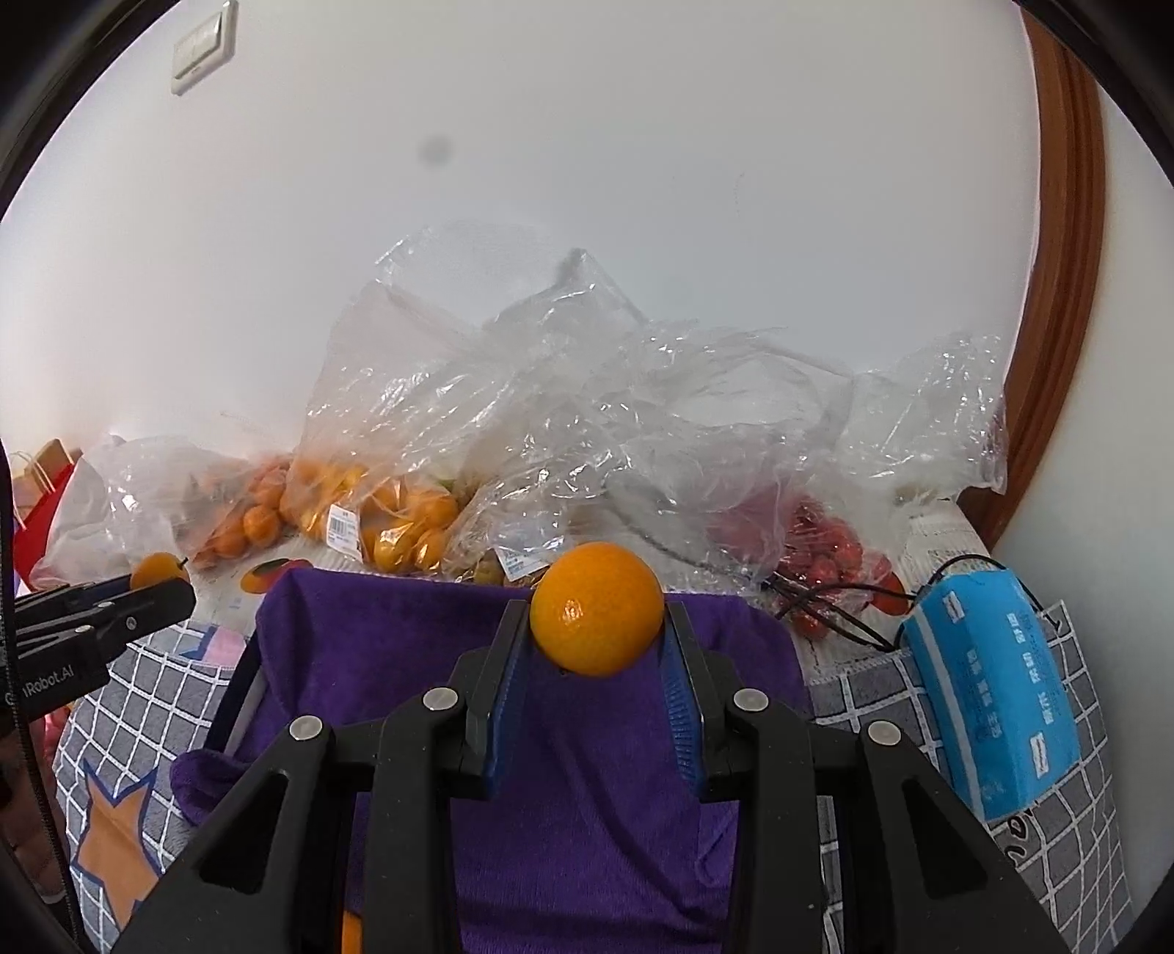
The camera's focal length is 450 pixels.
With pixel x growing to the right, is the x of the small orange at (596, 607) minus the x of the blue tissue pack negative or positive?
negative

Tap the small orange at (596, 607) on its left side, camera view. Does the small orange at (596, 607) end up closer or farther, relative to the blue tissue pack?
closer

